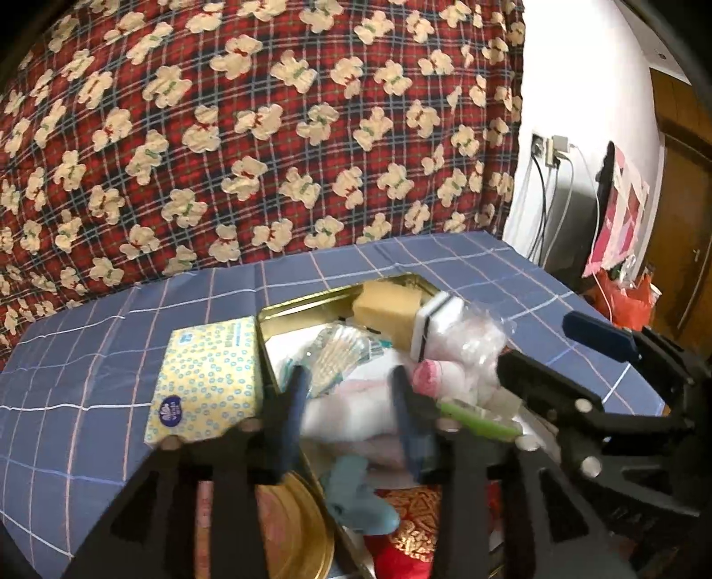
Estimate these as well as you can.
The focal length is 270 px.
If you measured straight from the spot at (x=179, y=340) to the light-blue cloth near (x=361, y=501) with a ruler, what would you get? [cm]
21.1 centimeters.
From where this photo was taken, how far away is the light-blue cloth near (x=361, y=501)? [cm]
10.6 centimeters.
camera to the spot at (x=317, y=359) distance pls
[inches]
9.1 inches.
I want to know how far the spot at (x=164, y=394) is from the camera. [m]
0.171 meters.
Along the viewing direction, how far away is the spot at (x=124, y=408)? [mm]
204 millimeters.
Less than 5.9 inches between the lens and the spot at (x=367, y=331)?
No.
